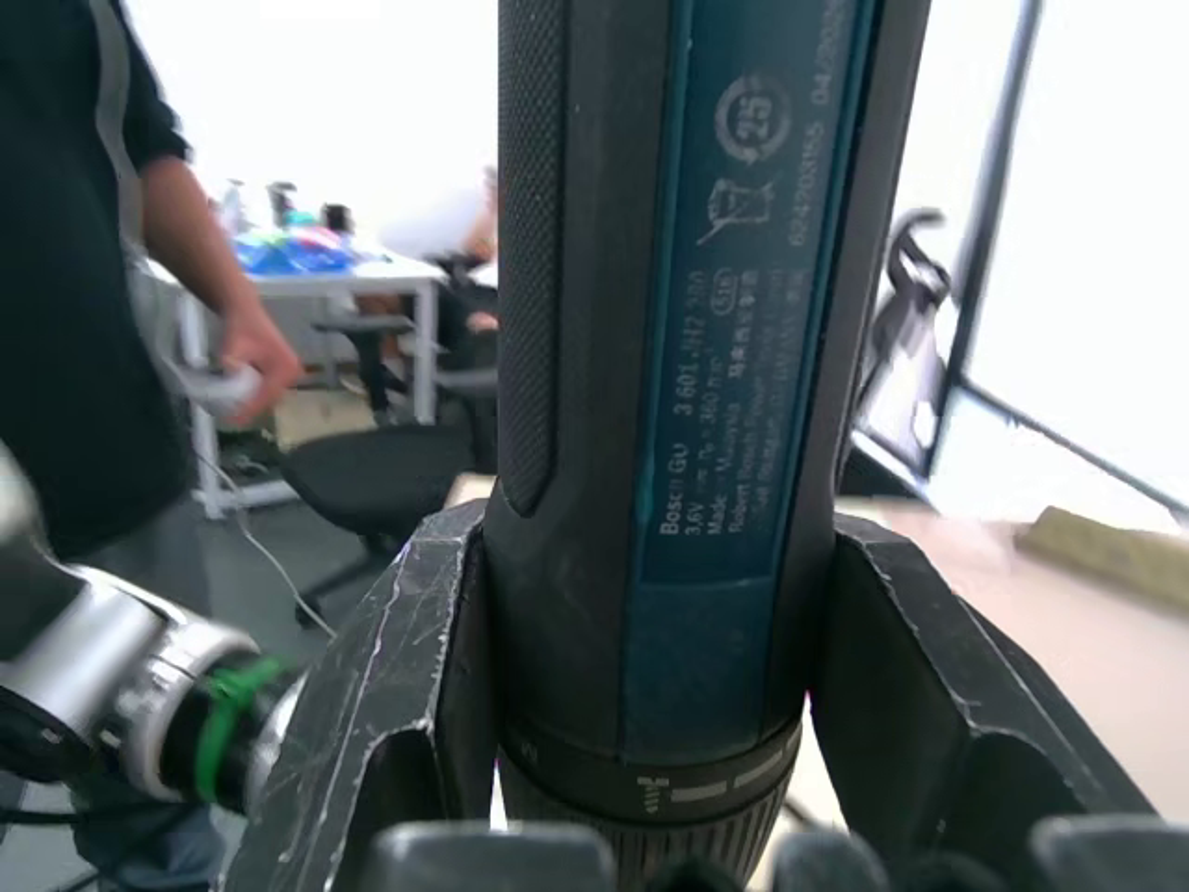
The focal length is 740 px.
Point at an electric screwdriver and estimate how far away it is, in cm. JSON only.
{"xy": [699, 149], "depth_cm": 5.5}
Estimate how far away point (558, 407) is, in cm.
6.4
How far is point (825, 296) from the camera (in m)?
0.061
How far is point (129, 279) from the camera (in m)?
0.623
